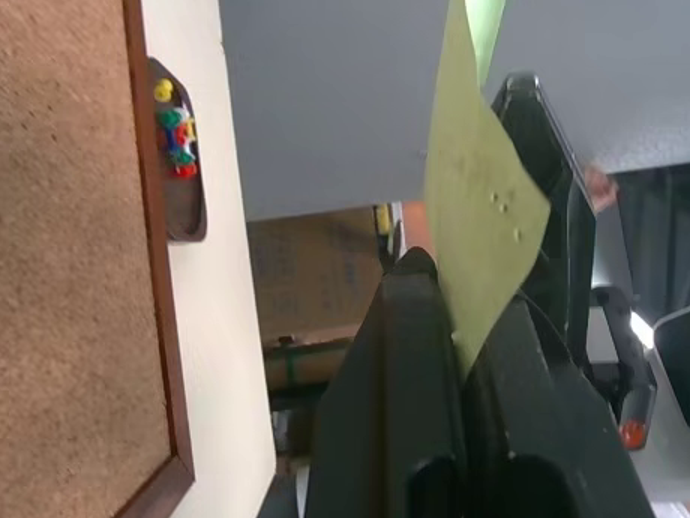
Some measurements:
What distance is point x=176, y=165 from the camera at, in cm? 31.0
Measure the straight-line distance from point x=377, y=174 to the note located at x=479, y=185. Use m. 0.706
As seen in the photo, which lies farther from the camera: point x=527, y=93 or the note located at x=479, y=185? point x=527, y=93
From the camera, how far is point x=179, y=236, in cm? 29.4
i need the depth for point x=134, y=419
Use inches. 8.3
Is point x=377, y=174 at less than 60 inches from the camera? Yes.
